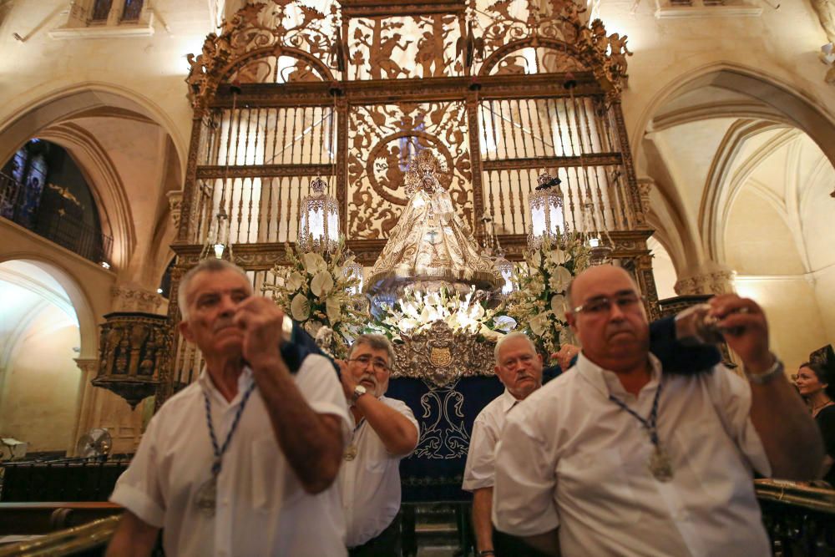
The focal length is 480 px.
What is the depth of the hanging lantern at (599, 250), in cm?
380.3
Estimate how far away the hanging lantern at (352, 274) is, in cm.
426.2
